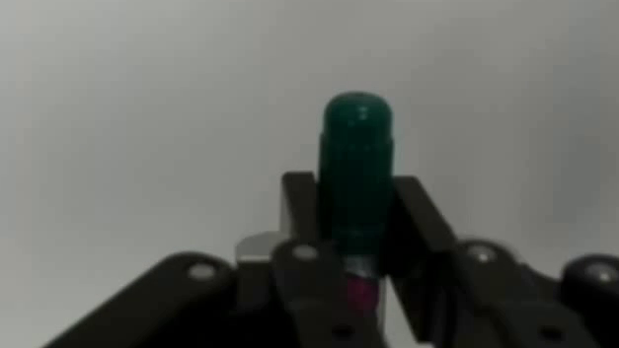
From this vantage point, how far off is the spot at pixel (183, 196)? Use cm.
28.2
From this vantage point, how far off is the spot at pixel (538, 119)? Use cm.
26.5
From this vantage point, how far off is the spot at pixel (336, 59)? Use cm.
25.7
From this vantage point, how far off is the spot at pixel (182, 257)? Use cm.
12.2
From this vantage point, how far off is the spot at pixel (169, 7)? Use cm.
25.1
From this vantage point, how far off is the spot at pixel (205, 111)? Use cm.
26.7
